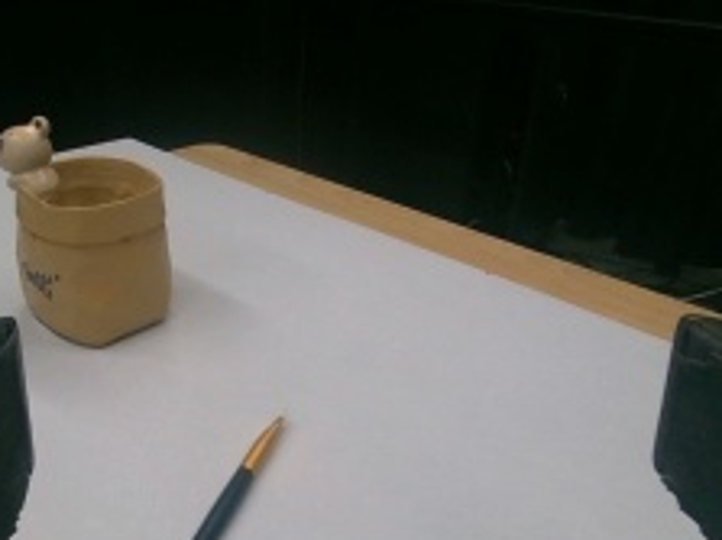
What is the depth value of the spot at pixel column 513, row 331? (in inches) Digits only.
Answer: 15.6
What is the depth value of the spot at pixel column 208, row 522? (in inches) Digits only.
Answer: 9.5
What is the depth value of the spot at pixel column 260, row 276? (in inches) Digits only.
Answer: 17.0
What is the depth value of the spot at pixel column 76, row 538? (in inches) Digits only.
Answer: 9.2
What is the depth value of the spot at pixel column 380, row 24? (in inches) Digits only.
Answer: 61.6
